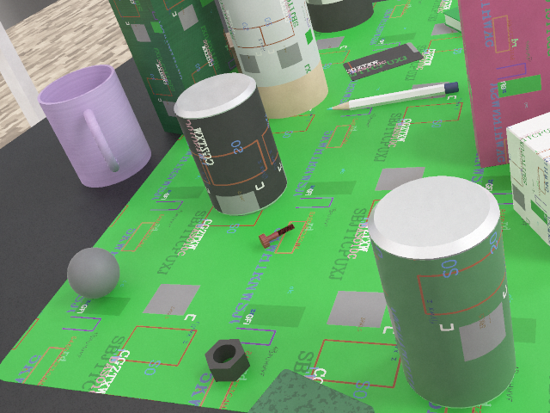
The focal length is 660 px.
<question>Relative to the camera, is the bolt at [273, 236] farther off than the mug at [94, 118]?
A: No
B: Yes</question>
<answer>A</answer>
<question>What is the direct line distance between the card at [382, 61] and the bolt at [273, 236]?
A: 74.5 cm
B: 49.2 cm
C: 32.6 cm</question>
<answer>C</answer>
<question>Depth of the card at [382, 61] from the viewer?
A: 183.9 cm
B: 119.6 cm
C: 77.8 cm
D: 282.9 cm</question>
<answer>C</answer>
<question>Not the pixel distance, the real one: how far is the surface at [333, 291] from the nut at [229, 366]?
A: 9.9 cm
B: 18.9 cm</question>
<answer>A</answer>
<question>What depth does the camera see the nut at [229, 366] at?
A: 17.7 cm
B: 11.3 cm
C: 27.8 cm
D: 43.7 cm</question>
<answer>D</answer>
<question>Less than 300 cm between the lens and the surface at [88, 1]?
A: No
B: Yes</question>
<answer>A</answer>
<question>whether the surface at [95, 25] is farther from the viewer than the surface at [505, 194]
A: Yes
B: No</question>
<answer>A</answer>
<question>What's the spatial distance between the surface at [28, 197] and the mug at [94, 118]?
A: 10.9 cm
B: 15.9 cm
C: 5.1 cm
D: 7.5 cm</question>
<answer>B</answer>
